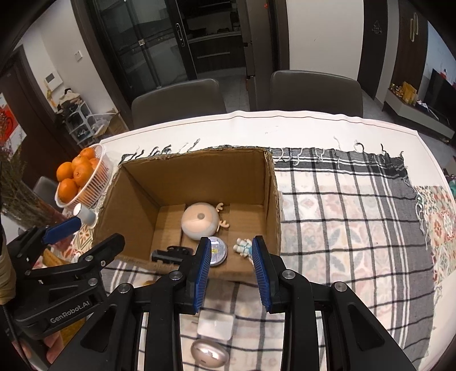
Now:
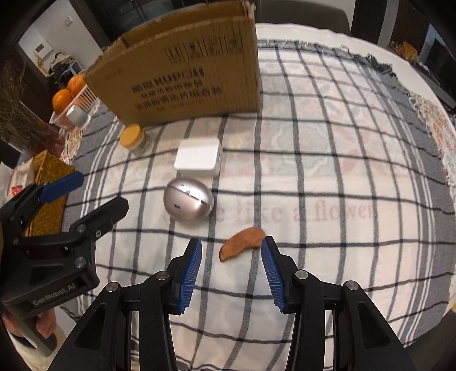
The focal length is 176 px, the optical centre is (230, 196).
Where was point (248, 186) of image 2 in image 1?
[254, 345]
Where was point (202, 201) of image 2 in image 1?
[221, 360]
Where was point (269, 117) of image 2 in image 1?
hidden
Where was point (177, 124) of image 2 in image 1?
hidden
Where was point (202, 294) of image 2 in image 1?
out of view
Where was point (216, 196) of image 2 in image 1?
[230, 350]
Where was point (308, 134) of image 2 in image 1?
hidden
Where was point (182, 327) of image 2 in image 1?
out of view
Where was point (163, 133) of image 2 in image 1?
hidden
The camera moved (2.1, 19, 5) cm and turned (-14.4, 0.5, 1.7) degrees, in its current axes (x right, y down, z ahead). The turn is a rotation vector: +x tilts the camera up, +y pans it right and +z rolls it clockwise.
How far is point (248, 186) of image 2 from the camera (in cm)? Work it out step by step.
Match in image 1: (254, 345)
Lens distortion: too large to triangulate
Estimated depth: about 20.7 cm
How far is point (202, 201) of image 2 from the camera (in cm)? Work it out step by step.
Match in image 1: (221, 360)
Lens distortion: too large to triangulate
Estimated depth: about 18.4 cm
